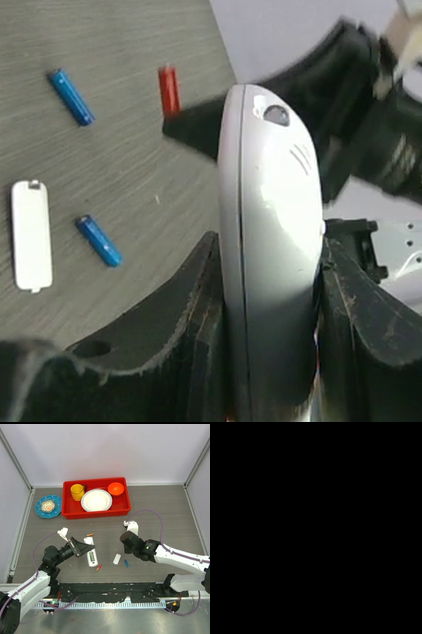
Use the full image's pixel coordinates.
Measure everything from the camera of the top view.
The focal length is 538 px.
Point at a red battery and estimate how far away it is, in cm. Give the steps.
Position in the image: (171, 90)
Edges: (166, 68), (172, 116)
Apparent size = sqrt((172 - 166)^2 + (116 - 68)^2) = 48 px
Real size: about 2.7 cm
Distance = focal length * real size / apparent size = 538 * 2.7 / 48 = 30.3 cm
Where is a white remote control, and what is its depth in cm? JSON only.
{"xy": [268, 219], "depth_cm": 9.5}
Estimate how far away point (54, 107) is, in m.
0.357
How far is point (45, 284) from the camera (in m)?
0.305
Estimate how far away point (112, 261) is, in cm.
36.6
